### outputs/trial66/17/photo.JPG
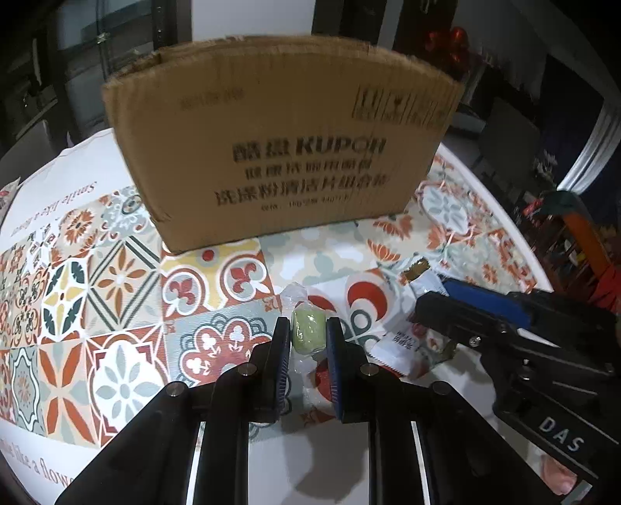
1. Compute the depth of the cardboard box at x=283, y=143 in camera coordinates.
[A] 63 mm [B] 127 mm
B
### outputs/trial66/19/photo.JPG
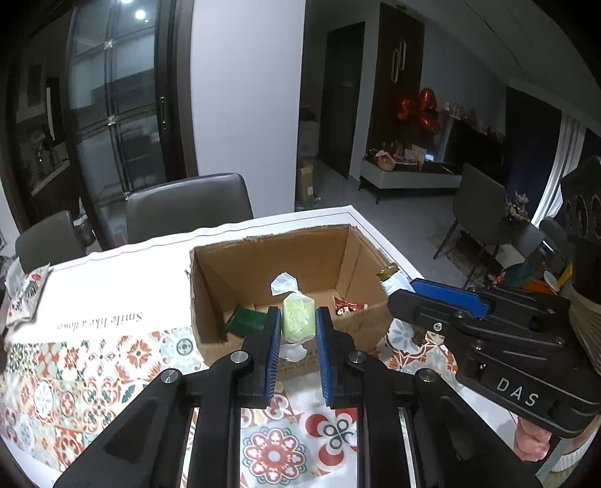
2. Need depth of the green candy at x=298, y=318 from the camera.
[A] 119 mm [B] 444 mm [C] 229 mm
A
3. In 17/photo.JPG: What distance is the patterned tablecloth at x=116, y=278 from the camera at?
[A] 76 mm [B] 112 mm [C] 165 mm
C
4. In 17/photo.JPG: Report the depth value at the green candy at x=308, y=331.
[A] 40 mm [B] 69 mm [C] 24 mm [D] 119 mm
D
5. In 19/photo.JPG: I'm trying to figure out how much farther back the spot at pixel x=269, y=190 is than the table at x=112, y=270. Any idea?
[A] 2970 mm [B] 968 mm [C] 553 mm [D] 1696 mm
B
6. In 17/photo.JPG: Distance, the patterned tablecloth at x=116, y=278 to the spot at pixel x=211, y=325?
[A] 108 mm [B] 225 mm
A
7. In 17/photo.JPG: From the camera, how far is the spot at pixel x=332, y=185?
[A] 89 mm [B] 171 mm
B
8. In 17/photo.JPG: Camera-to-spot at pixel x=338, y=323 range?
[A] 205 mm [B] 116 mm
B
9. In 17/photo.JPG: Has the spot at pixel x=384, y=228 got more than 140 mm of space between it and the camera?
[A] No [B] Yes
B
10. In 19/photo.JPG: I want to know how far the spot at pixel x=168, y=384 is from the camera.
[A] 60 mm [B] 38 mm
A
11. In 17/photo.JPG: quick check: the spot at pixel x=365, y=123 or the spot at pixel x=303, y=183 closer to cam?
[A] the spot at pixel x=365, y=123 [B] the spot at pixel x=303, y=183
A
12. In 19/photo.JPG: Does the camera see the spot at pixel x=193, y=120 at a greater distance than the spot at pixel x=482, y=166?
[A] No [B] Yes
A
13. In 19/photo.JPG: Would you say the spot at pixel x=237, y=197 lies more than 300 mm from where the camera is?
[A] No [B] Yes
B
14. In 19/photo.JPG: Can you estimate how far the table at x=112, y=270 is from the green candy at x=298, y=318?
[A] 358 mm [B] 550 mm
B
